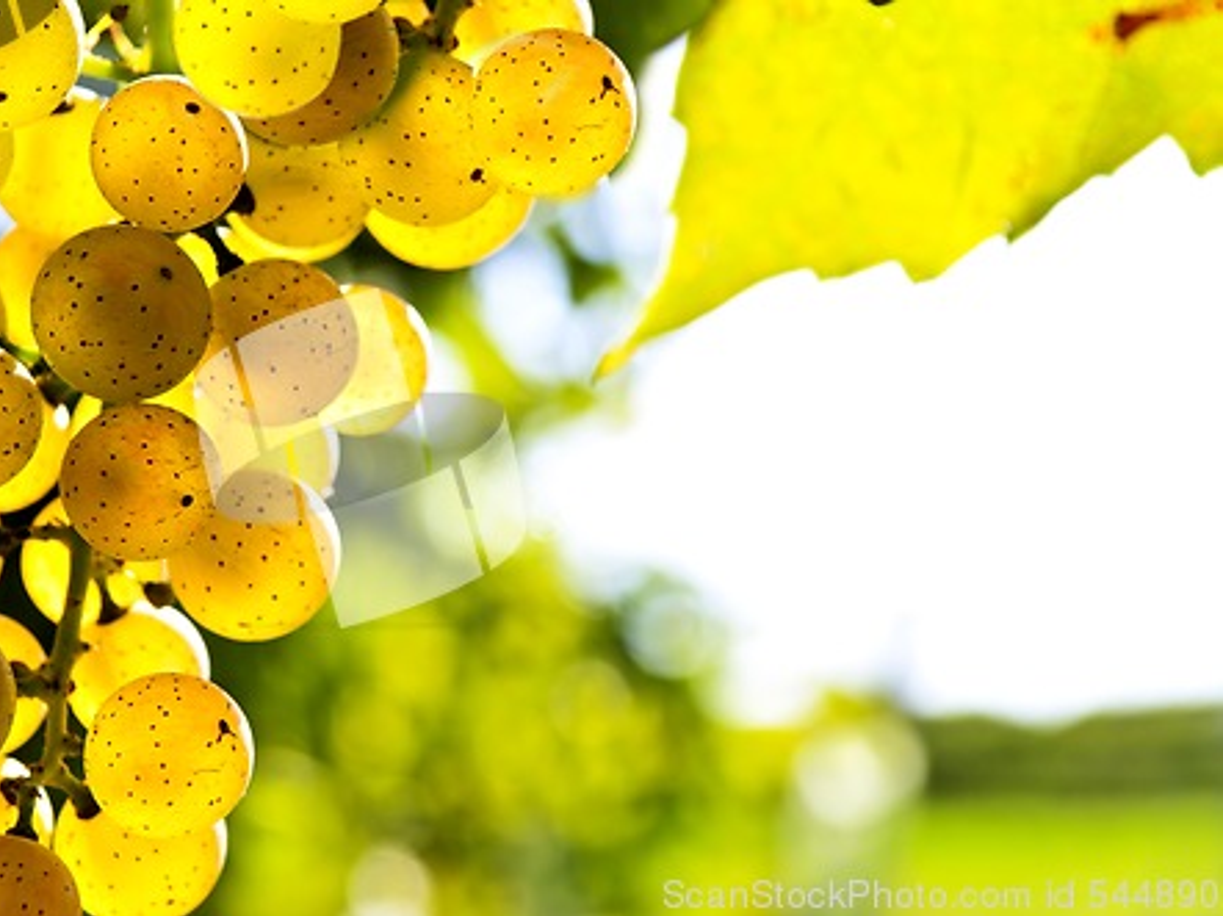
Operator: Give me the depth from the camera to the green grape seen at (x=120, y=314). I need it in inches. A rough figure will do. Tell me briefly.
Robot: Around 10 in.
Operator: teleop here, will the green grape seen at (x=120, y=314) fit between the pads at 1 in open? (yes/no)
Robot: yes
